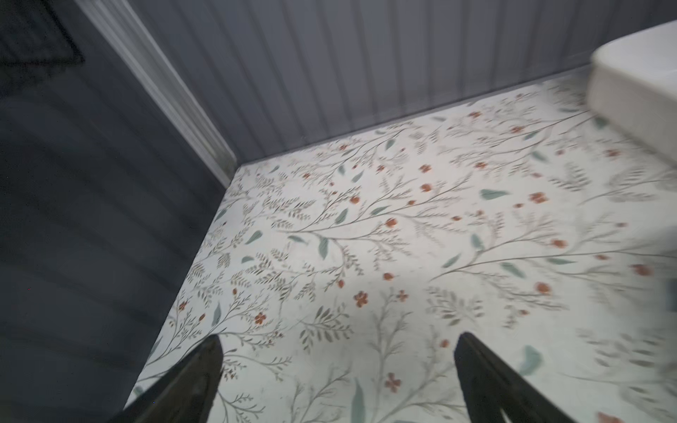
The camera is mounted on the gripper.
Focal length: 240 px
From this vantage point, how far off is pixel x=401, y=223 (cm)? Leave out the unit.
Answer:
32
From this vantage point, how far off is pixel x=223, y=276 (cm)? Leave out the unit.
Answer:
35
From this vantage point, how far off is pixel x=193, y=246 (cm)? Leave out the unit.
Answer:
47
